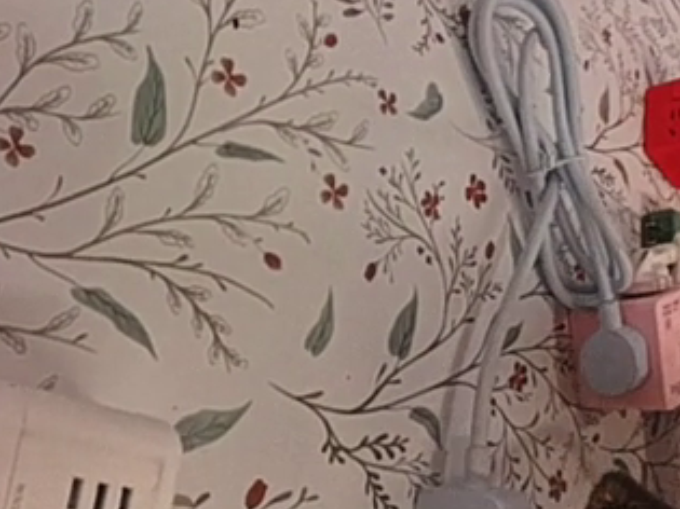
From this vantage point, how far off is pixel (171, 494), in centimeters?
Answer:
17.0
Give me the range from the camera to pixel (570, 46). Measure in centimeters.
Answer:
41.3
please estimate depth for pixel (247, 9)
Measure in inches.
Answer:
10.6
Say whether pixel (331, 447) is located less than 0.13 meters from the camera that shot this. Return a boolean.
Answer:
False
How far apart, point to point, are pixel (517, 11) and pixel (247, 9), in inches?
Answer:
7.7
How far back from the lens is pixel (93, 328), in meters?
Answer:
0.218
